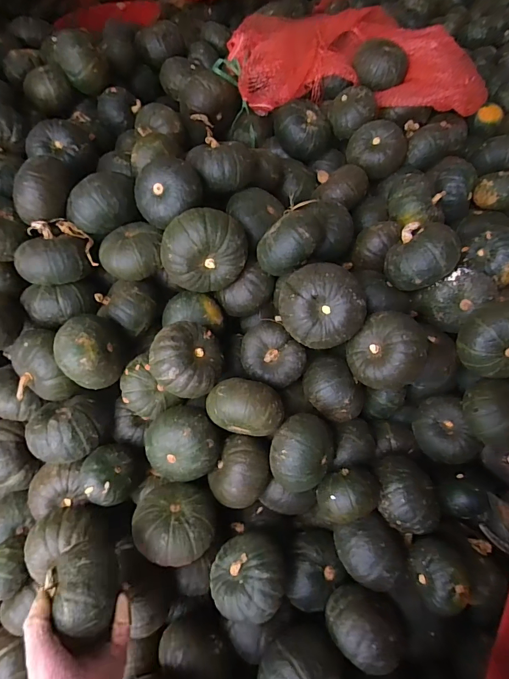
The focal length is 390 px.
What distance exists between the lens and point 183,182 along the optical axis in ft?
1.877

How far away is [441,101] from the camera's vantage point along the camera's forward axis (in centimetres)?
77.0

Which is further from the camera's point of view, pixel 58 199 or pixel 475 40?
pixel 475 40

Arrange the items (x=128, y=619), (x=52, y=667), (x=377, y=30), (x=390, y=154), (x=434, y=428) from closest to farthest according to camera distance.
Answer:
(x=52, y=667) → (x=128, y=619) → (x=434, y=428) → (x=390, y=154) → (x=377, y=30)

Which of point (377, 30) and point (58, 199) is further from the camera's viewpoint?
point (377, 30)

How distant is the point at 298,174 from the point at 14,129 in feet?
1.642

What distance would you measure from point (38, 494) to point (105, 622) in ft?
0.795

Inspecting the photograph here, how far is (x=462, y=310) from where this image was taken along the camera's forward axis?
61.1 centimetres

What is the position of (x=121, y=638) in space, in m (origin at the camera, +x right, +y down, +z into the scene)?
(-0.139, 0.314, 0.410)

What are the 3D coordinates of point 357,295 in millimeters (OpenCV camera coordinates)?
(141, -61, 539)

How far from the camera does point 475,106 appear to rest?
79.6 cm

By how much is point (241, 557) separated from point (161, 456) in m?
0.167

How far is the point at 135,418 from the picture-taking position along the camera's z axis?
0.605 metres

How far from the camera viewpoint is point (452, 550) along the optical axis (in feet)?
1.705

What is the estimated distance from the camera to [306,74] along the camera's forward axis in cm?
79.9

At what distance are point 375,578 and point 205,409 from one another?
0.313 m

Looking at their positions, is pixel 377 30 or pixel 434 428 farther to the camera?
pixel 377 30

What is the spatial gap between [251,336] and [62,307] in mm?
290

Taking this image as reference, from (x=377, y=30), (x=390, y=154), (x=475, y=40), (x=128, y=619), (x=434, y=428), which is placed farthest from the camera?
(x=475, y=40)

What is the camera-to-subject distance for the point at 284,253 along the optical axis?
1.874 ft

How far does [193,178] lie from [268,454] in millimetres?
413

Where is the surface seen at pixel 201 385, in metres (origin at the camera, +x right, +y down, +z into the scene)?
(-0.072, 0.063, 0.537)

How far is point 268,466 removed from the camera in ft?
1.811
